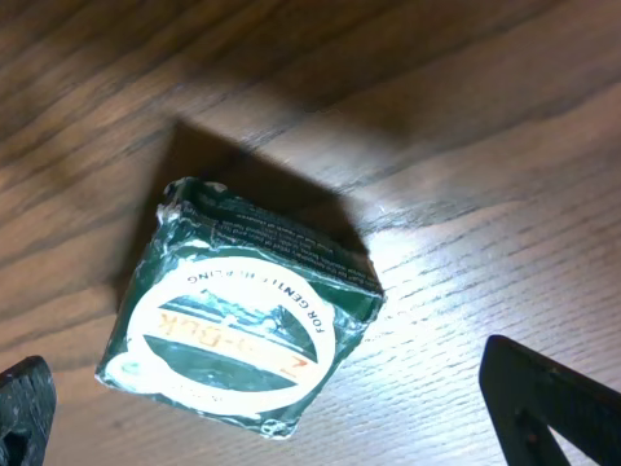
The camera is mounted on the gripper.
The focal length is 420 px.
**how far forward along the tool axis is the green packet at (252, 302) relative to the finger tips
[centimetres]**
1.7 cm

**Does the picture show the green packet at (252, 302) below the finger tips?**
no

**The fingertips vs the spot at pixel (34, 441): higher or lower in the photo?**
higher

